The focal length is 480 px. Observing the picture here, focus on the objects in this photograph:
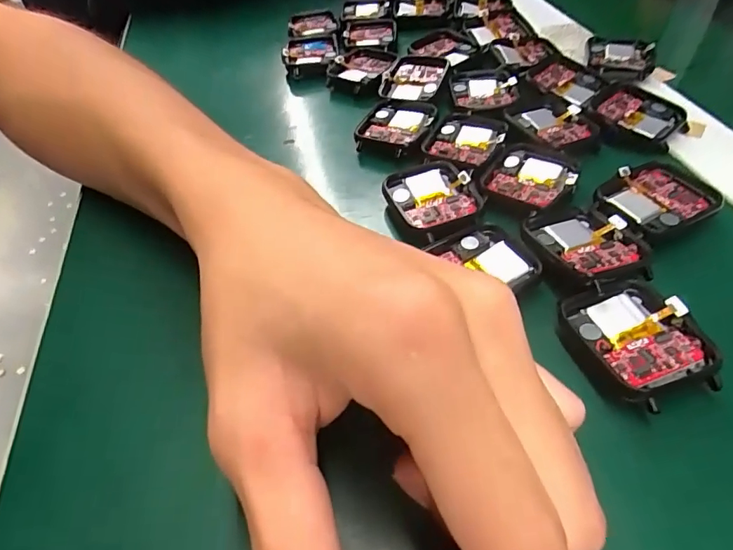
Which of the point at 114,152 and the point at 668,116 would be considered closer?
the point at 114,152

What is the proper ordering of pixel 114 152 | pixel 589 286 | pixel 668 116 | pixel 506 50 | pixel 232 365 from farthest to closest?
pixel 506 50 > pixel 668 116 > pixel 114 152 > pixel 589 286 > pixel 232 365

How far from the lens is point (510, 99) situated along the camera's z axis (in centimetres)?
26.7

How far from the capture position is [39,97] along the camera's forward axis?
0.753 feet

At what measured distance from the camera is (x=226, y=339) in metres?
0.124

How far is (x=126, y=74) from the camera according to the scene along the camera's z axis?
9.27 inches

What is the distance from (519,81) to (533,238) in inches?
5.02

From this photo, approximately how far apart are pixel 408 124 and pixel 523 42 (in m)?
0.113

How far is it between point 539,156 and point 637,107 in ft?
0.241

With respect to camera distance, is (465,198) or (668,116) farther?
(668,116)

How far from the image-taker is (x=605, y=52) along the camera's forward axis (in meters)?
0.297

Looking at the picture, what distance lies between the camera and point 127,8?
0.438 meters

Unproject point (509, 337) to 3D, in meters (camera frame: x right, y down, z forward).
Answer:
(0.032, 0.014, 0.107)

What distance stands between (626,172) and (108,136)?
222 millimetres

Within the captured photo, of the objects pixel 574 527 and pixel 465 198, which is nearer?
pixel 574 527

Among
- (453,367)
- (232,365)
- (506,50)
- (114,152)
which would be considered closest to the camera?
(453,367)

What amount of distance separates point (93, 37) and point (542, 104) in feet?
0.814

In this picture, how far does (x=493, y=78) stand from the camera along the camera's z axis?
0.283 meters

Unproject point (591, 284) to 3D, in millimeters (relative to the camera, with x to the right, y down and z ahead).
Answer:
(81, 3, 173)

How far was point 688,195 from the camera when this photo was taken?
20.6cm

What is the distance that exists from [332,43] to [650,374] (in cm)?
29.3

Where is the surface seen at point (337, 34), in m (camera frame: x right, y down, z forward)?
(-0.021, -0.173, 0.344)

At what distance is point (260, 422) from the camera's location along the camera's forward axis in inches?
4.49
